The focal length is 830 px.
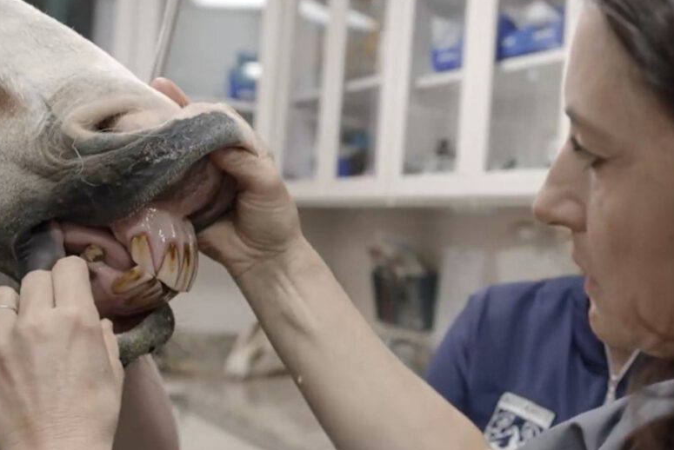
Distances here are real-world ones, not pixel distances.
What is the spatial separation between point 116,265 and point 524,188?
965 mm

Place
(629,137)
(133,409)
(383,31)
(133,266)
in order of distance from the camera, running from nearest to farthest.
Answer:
(629,137) < (133,266) < (133,409) < (383,31)

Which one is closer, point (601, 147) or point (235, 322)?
point (601, 147)

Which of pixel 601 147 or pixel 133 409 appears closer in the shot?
pixel 601 147

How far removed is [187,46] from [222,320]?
0.74 metres

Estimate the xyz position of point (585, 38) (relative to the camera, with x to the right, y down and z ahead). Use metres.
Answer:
(0.12, -0.09, 0.39)

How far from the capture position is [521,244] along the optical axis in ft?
5.44

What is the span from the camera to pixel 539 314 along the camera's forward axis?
958 millimetres

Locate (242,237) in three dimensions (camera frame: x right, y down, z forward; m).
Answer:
(-0.07, 0.01, 0.62)

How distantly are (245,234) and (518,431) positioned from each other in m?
0.44

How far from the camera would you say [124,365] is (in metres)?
0.51

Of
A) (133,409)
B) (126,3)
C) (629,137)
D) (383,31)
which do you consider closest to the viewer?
(629,137)

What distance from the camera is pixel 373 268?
1996mm

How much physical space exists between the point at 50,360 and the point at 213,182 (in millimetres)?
163

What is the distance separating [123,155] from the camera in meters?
0.49

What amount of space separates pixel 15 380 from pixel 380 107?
142 cm

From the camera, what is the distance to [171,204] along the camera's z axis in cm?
51

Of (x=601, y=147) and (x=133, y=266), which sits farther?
(x=133, y=266)

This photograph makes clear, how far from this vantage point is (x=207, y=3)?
1872 mm

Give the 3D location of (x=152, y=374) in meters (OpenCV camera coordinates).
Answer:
(-0.16, 0.13, 0.75)

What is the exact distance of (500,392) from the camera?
95cm

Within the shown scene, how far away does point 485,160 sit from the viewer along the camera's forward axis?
1.48m

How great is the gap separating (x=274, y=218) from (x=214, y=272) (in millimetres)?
220
